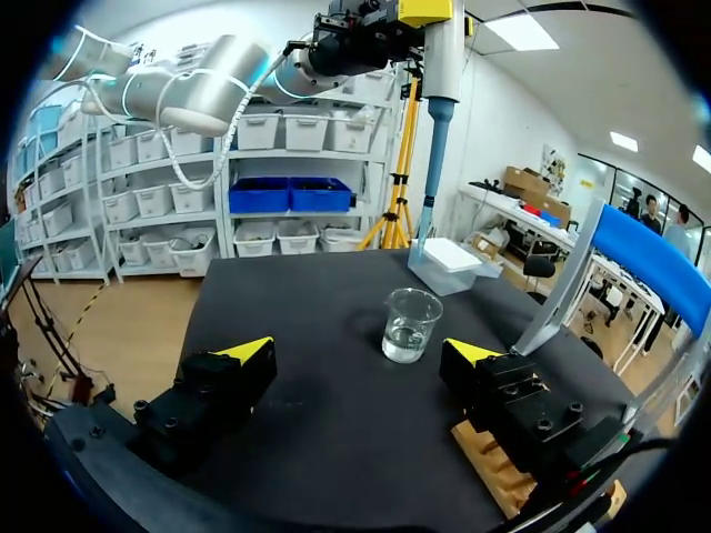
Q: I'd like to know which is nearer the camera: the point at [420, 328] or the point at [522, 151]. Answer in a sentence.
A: Depth-wise, of the point at [420, 328] and the point at [522, 151], the nearer is the point at [420, 328].
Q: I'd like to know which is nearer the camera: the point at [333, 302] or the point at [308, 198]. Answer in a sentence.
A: Depth-wise, of the point at [333, 302] and the point at [308, 198], the nearer is the point at [333, 302].
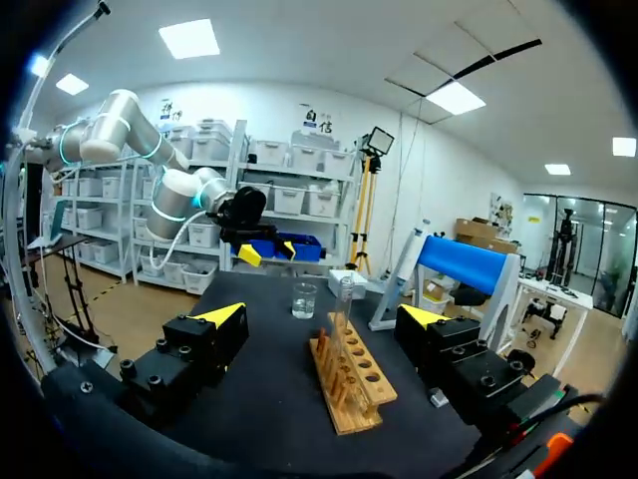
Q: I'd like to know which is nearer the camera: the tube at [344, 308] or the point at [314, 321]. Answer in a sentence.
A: Depth-wise, of the tube at [344, 308] and the point at [314, 321], the nearer is the tube at [344, 308].
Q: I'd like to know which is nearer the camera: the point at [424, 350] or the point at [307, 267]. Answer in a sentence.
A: Depth-wise, of the point at [424, 350] and the point at [307, 267], the nearer is the point at [424, 350].
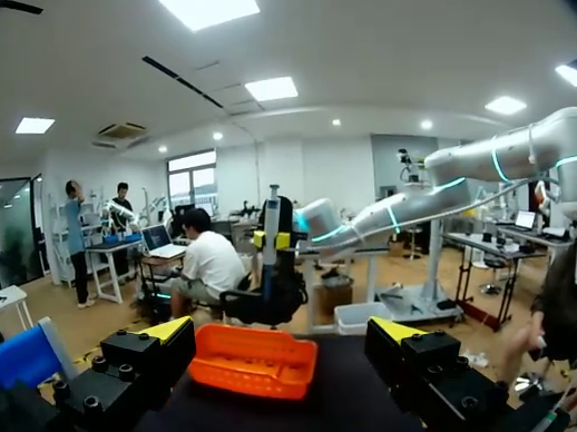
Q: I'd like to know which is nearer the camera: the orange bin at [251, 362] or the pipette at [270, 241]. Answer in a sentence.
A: Depth-wise, of the orange bin at [251, 362] and the pipette at [270, 241], the nearer is the pipette.
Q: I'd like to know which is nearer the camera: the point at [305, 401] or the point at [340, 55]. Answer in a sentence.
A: Depth-wise, of the point at [305, 401] and the point at [340, 55], the nearer is the point at [305, 401].
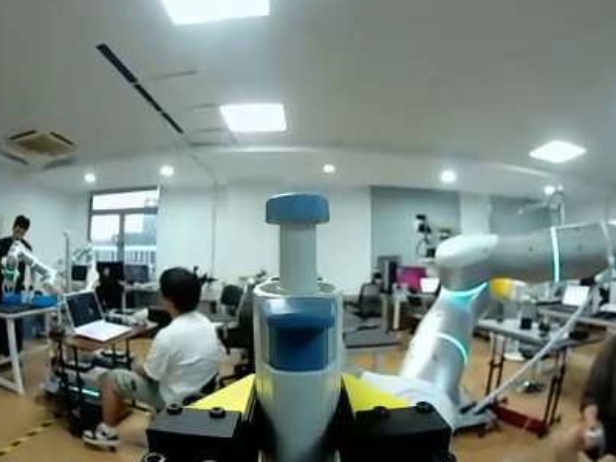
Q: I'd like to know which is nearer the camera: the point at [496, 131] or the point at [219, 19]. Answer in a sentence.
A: Depth-wise, of the point at [496, 131] and the point at [219, 19], the nearer is the point at [219, 19].
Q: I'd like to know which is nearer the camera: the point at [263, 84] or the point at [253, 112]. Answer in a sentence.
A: Depth-wise, of the point at [263, 84] and the point at [253, 112], the nearer is the point at [263, 84].
